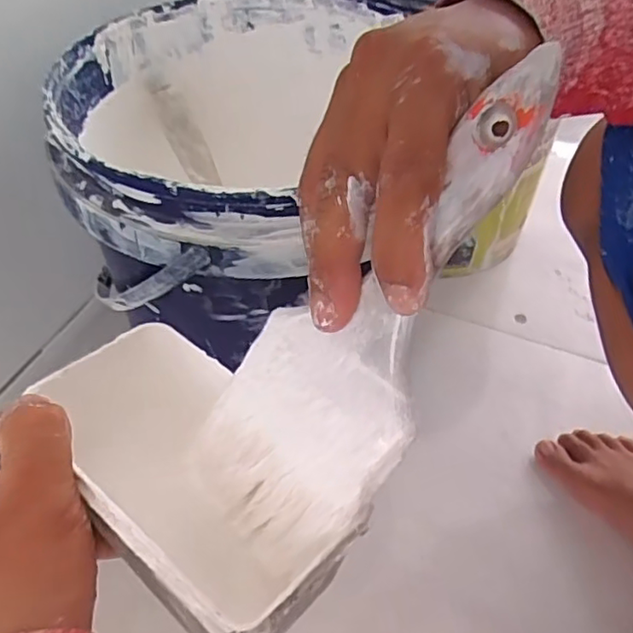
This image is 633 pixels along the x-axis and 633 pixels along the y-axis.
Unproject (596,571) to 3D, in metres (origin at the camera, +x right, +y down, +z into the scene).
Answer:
(0.253, 0.230, 0.558)

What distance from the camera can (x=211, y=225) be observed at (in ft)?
1.19

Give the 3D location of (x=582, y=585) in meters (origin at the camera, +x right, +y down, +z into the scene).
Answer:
(0.238, 0.242, 0.555)

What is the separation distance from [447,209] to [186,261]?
0.20m

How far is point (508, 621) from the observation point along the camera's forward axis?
549 mm

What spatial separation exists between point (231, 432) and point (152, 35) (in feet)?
1.35

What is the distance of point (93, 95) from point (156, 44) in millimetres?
80

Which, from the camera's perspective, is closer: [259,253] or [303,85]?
[259,253]

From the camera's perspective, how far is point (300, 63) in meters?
0.59

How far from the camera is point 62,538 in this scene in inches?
8.69

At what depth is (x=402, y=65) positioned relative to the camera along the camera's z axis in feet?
0.68

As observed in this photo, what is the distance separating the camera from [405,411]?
222mm

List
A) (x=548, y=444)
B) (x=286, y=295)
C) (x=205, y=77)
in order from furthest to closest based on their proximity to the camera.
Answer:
(x=548, y=444), (x=205, y=77), (x=286, y=295)

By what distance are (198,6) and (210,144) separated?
4.60 inches

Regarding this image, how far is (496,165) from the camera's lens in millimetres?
199

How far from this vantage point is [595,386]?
0.71 metres

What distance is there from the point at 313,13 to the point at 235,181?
0.17 m

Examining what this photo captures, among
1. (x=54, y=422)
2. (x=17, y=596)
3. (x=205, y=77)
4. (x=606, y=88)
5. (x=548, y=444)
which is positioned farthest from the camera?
(x=548, y=444)

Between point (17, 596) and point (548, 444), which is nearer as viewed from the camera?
point (17, 596)

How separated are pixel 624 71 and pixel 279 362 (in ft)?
0.71

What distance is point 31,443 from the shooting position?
0.737ft

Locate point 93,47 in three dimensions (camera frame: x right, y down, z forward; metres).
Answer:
(-0.175, -0.211, 0.486)
